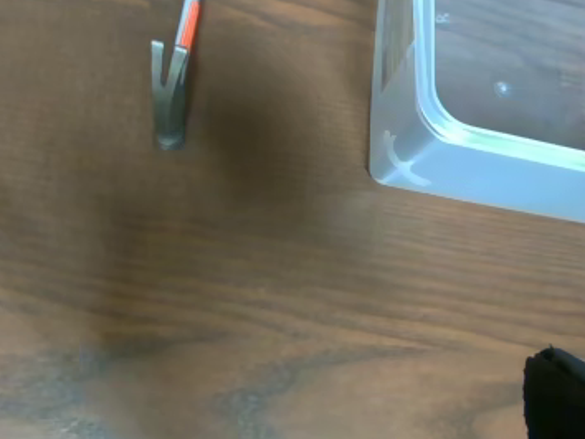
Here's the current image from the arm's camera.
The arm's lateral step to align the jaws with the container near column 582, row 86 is 20.7 centimetres right.
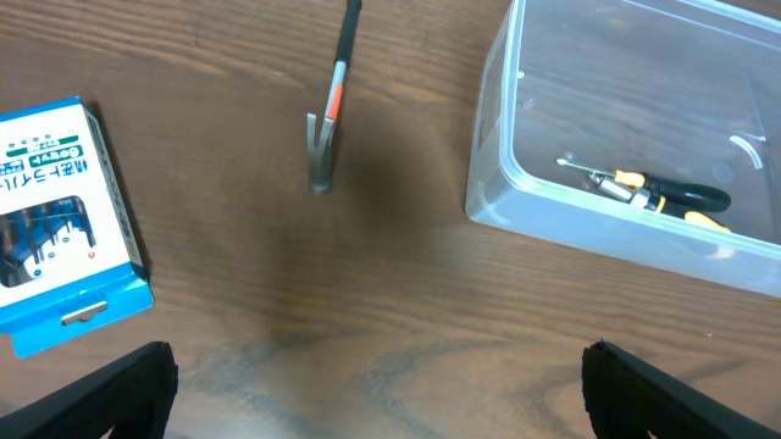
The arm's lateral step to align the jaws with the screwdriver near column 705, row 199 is 25.9 centimetres right.
